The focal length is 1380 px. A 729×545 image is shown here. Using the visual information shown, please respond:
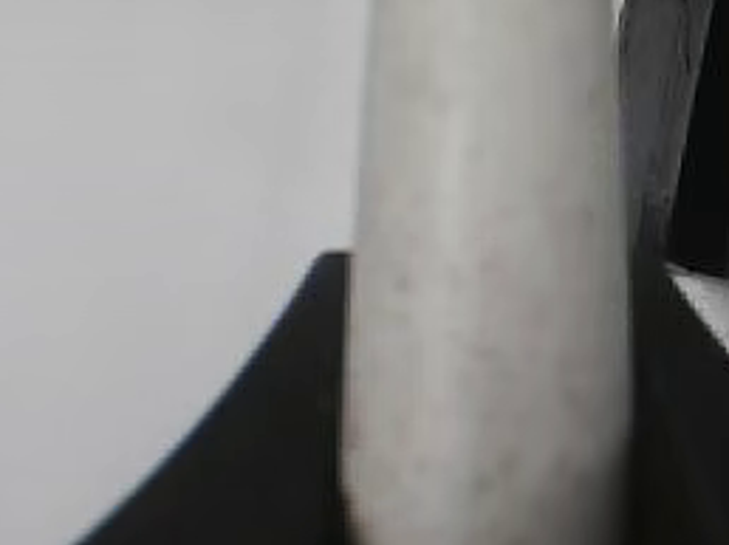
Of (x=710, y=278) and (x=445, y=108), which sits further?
(x=710, y=278)

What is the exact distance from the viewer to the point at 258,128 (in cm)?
36.9

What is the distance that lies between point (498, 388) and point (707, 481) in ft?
0.046

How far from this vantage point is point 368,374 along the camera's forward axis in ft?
0.305

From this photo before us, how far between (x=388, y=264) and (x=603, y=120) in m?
0.018

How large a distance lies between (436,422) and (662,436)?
0.57 inches

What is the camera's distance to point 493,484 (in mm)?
88

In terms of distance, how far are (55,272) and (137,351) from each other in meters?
0.032

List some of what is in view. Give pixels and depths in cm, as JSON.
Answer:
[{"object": "handle", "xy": [484, 49], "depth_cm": 9.2}]

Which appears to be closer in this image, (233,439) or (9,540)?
(233,439)

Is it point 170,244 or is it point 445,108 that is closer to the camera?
point 445,108

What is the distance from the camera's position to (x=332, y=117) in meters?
0.363

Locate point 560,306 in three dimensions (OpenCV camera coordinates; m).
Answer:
(0.013, 0.002, 0.090)

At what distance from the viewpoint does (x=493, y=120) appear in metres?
0.091

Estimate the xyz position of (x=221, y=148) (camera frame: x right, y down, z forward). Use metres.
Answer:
(-0.038, -0.033, 0.372)

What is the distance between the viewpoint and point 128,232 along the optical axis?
379 mm

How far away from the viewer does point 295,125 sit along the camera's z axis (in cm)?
36.6

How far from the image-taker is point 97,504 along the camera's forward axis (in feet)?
1.243
